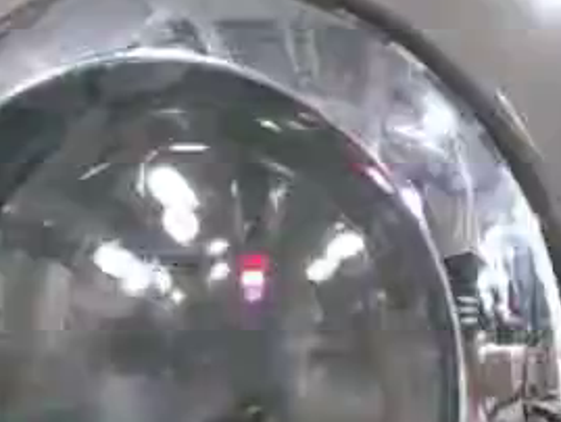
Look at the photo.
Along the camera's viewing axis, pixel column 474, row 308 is 0.424m out.
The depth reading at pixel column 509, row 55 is 0.445m.
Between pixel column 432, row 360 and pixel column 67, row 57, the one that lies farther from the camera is pixel column 67, row 57.
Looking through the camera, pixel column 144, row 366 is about 0.522m away.
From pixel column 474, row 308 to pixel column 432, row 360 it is 0.046m.
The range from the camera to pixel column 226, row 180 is 0.512m.
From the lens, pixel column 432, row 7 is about 0.462m away.
